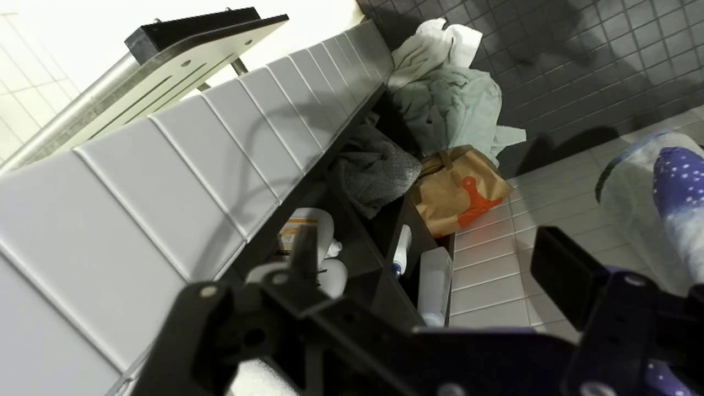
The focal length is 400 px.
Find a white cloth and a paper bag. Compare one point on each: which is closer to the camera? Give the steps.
White cloth: pixel (436, 47), depth ≈ 105.9 cm
Paper bag: pixel (460, 187), depth ≈ 94.1 cm
Compare the depths: 94.1 < 105.9
Answer: paper bag
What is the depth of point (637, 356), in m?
0.080
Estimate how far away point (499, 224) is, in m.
1.028
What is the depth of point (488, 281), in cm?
86.1
